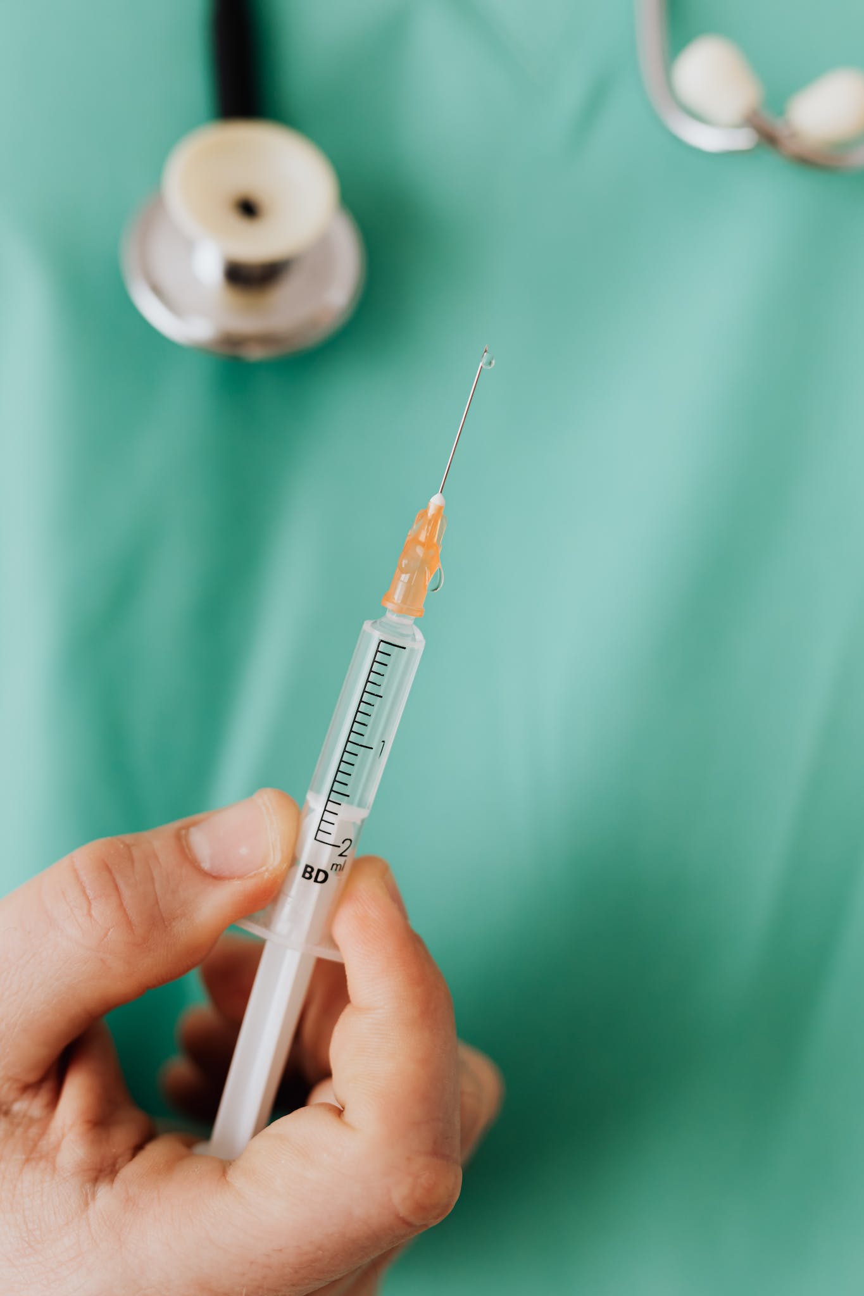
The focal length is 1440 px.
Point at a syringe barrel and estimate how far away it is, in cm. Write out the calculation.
Pixel: (345, 786)
Edge pixels: (290, 947), (399, 617)
Size in the image = sqrt((399 - 290)^2 + (947 - 617)^2) = 348 px
Physical size: about 5.4 cm
Distance = focal length * physical size / size in the image = 1440 * 5.4 / 348 = 22.3 cm
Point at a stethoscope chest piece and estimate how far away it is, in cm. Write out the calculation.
Pixel: (246, 244)
Edge pixels: (238, 122), (249, 358)
Size in the image = sqrt((249 - 238)^2 + (358 - 122)^2) = 236 px
Physical size: about 4.2 cm
Distance = focal length * physical size / size in the image = 1440 * 4.2 / 236 = 25.6 cm
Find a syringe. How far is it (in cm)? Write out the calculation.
Pixel: (329, 827)
Edge pixels: (226, 1157), (485, 347)
Size in the image = sqrt((485 - 226)^2 + (1157 - 347)^2) = 850 px
Physical size: about 13.1 cm
Distance = focal length * physical size / size in the image = 1440 * 13.1 / 850 = 22.2 cm
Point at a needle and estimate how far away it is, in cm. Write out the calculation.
Pixel: (470, 397)
Edge pixels: (438, 493), (487, 346)
Size in the image = sqrt((487 - 438)^2 + (493 - 346)^2) = 155 px
Physical size: about 2.4 cm
Distance = focal length * physical size / size in the image = 1440 * 2.4 / 155 = 22.3 cm
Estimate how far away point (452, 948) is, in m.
0.263
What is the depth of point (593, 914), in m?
0.263
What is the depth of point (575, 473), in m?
0.272
